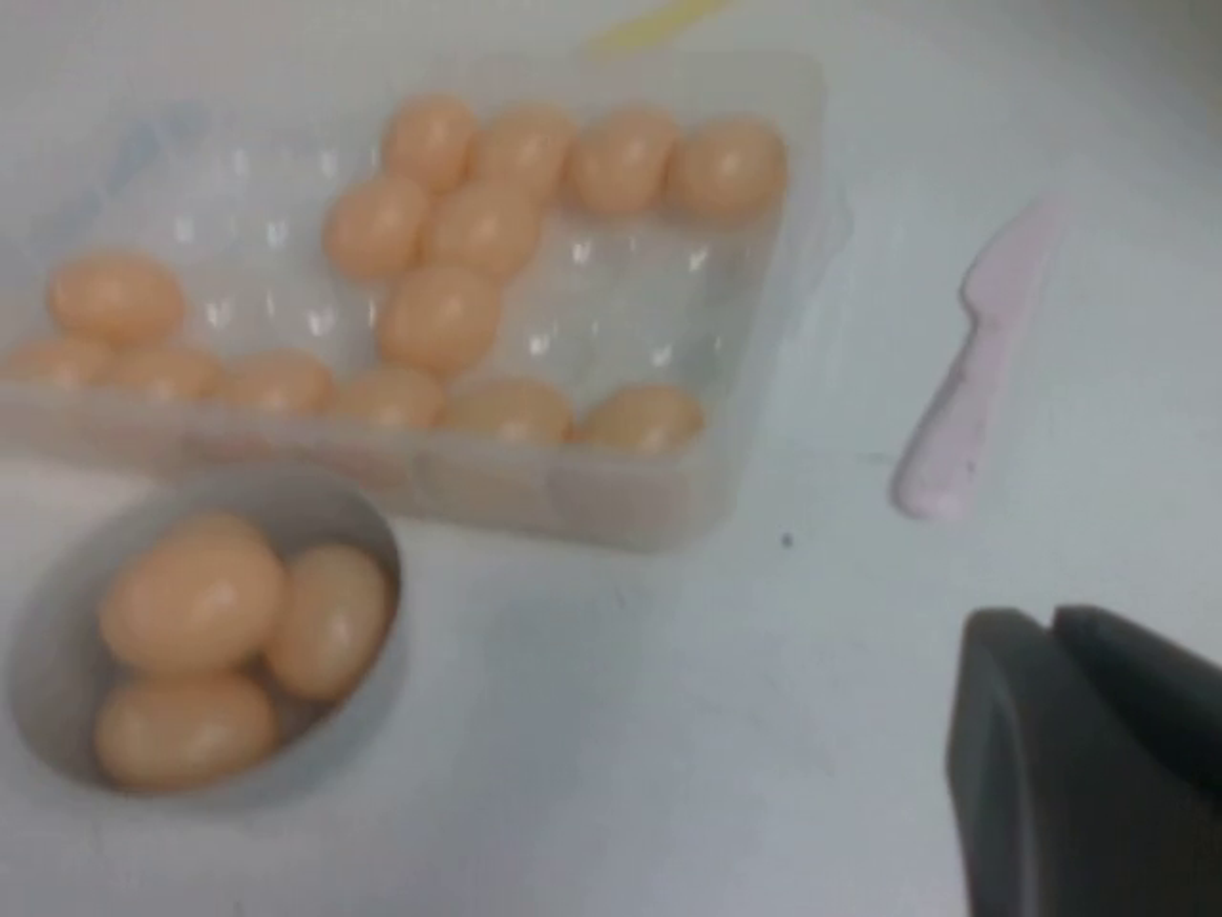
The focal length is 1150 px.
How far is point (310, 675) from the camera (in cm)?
34.5
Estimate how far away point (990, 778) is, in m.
0.10
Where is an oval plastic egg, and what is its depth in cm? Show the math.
Location: (176, 734)
Edges: (180, 678), (190, 787)
Apparent span = sqrt((190 - 180)^2 + (787 - 678)^2) = 109 px
Physical span: about 3.1 cm
Depth = focal length * physical span / apparent span = 1150 * 3.1 / 109 = 32.7 cm
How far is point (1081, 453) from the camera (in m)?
0.40
